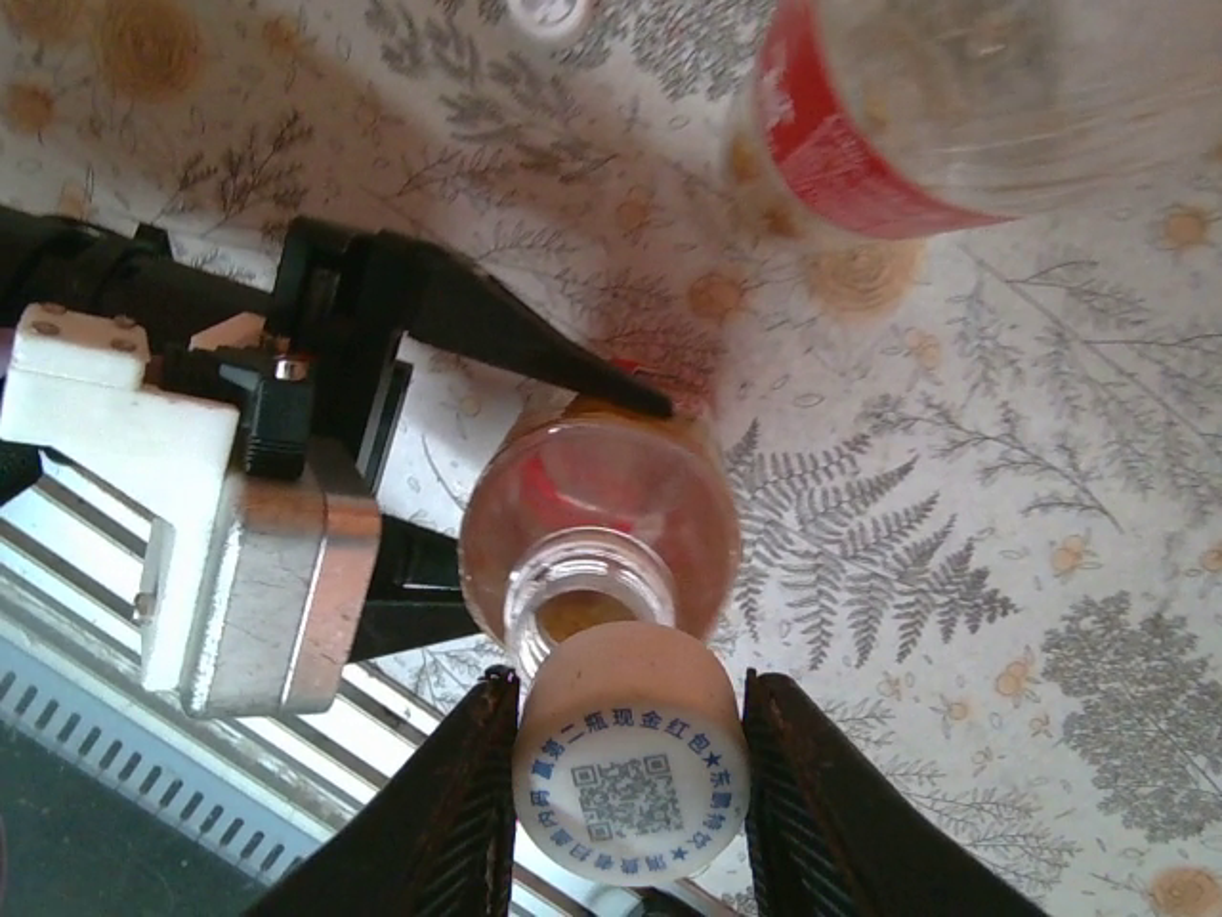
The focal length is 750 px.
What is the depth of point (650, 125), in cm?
27.4
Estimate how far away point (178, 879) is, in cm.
35.5
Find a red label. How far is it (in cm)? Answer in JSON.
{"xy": [829, 163], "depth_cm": 13.9}
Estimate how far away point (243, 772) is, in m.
0.341
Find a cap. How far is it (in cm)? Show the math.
Location: (631, 753)
Opposite edges: (514, 753), (745, 753)
Apparent size = 745 - 514 = 231 px
True size ≈ 2.7 cm
Distance from the camera = focal length · true size / apparent size = 750 · 2.7 / 231 = 8.8 cm
